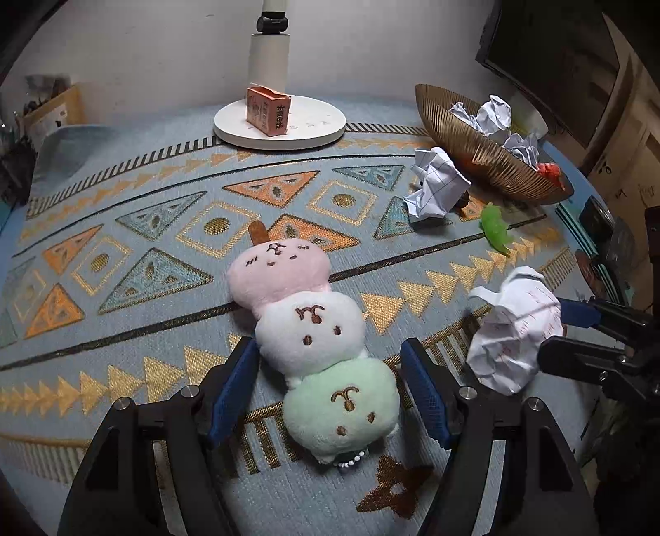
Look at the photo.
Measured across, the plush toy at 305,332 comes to 5cm.
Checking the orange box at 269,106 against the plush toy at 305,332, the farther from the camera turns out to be the orange box.
